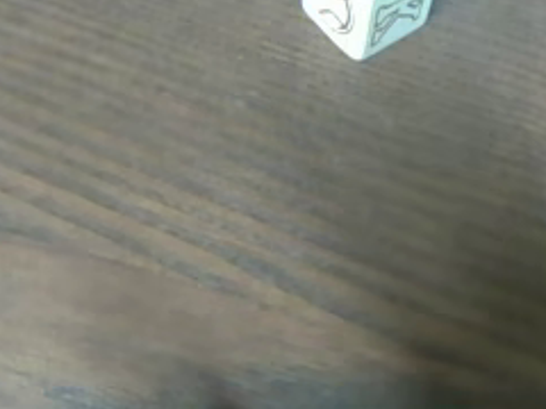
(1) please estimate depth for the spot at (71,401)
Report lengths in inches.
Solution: Approximately 7.0 inches.
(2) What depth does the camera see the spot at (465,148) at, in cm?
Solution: It's 21.2 centimeters away.
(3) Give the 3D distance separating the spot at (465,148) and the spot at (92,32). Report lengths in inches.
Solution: It comes to 4.6 inches.
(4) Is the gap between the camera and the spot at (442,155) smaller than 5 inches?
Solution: No.
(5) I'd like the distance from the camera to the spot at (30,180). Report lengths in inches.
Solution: 8.1 inches.
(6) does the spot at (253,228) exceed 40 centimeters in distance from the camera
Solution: No.
